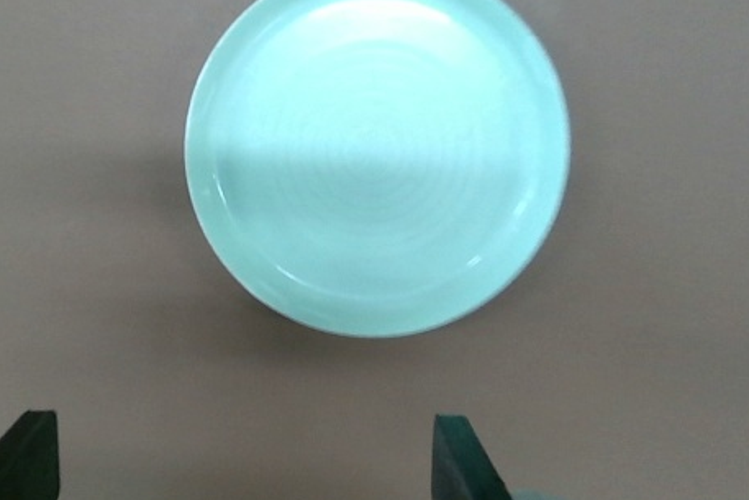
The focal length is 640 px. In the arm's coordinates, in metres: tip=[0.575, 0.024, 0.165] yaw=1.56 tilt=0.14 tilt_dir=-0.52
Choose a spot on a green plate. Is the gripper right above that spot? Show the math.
Green plate: pixel (377, 143)
Spot straight below the gripper: (288, 240)
Error right in the picture ≈ 0.045 m
Error up in the picture ≈ 0.049 m
Picture right, in the arm's axes = (cos(yaw), sin(yaw)) = (cos(1.56), sin(1.56)) = (0.011, 1.000)
Picture up, in the arm's axes = (-sin(yaw), cos(yaw)) = (-1.000, 0.011)
Move = error right × picture right + error up × picture up = 0.045 × (0.011, 1.000) + 0.049 × (-1.000, 0.011) = (-0.049, 0.046) m
Goal = tip + move = (0.575, 0.024) + (-0.049, 0.046) = (0.526, 0.070) m
Distance to move = √((-0.049)² + 0.046²) = 0.067 m
Lined up (within 0.02 m)? 0.067 ≥ 0.02, so no
